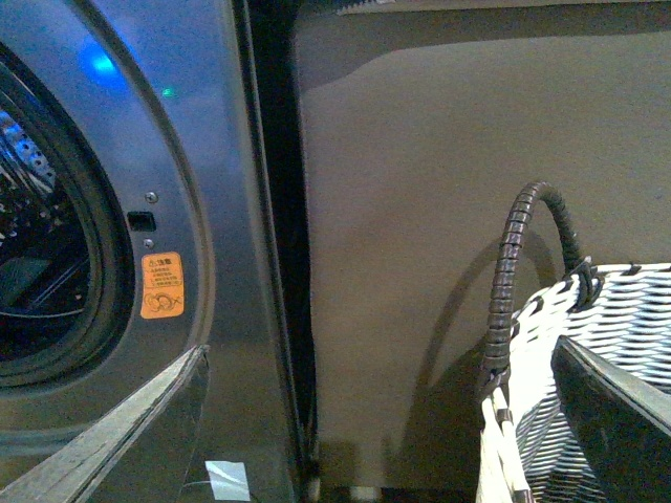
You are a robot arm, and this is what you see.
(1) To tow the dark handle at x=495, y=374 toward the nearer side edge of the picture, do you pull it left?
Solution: No.
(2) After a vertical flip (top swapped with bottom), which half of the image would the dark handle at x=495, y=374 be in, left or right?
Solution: Right.
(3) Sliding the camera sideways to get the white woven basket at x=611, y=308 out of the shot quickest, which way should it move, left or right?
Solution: Left.
